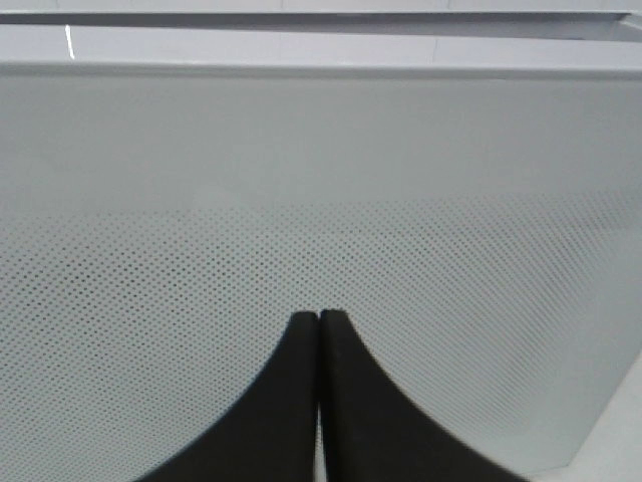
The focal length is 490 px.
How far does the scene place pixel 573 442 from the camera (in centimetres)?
32.7

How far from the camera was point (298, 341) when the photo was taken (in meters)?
0.099

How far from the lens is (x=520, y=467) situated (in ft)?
1.052

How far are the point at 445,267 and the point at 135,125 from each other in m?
0.146

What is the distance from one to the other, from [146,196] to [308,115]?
6.5 centimetres

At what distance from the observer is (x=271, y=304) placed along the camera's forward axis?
0.215 meters

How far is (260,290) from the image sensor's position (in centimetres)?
21.0

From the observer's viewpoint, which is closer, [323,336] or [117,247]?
[323,336]

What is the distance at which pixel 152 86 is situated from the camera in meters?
0.162

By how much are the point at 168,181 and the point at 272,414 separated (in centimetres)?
12.1

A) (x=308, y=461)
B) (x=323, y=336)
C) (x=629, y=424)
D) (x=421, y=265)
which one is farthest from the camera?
(x=629, y=424)

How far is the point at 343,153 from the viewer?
0.618 ft

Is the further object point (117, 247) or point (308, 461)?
point (117, 247)

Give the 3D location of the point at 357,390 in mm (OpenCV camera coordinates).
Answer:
(6, 28, 82)

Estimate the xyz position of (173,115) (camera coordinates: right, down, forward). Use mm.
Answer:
(-49, -35, 168)

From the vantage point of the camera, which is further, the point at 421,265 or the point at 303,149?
the point at 421,265

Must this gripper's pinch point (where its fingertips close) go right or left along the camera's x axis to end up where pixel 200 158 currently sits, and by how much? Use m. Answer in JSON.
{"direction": "left", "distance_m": 0.042}

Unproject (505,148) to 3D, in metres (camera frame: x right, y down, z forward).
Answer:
(0.077, -0.029, 0.205)

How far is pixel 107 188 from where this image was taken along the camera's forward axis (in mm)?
174

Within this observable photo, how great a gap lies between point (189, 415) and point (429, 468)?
0.650 ft

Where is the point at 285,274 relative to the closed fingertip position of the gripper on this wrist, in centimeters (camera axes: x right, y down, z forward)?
(-1.4, -0.8, 8.8)

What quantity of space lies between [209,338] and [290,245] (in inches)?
2.19

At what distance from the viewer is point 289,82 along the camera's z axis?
171mm

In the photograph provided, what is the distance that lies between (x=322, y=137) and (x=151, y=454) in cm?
17.4

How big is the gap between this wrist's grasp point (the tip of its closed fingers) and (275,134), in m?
0.087

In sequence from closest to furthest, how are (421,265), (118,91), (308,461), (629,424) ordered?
(308,461), (118,91), (421,265), (629,424)

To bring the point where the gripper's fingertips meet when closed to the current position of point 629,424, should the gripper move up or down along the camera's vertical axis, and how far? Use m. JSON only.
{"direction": "down", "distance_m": 0.103}
